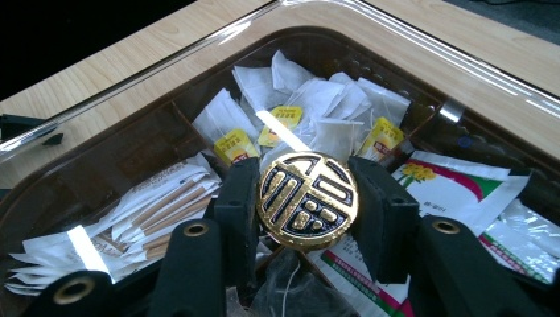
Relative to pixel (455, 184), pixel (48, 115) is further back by 4.9 in.
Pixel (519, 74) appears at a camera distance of 10.3 in.
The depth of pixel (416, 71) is 10.8 in.
